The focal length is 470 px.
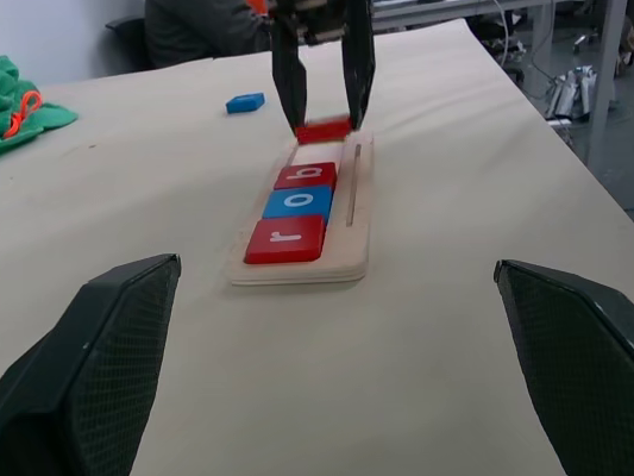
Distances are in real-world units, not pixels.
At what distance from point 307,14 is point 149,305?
0.235 metres

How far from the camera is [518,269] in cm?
9.5

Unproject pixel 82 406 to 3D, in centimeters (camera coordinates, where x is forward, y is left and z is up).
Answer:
(5.8, 3.0, -2.1)

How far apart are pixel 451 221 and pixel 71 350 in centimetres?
18.9

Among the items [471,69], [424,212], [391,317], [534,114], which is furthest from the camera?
[471,69]

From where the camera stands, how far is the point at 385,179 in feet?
0.885

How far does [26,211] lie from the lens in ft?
1.039

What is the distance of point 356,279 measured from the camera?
0.188 metres

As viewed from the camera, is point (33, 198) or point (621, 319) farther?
point (33, 198)

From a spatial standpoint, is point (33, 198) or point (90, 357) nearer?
point (90, 357)

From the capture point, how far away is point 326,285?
0.192m

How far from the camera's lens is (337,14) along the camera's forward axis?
0.268 meters

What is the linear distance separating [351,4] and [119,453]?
257 mm

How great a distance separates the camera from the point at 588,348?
2.80 inches

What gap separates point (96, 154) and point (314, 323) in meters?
0.320

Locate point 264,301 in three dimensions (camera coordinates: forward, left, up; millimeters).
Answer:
(190, 21, -26)

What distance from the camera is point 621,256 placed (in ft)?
0.598

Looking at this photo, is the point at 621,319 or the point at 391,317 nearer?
the point at 621,319

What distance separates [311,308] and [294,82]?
0.159 m

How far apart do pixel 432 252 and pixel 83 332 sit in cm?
16.2

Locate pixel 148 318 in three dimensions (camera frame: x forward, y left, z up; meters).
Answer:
(0.081, 0.030, -0.014)

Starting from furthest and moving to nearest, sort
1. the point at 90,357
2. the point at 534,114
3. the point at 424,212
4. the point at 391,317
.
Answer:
1. the point at 534,114
2. the point at 424,212
3. the point at 391,317
4. the point at 90,357

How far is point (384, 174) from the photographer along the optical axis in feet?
0.903
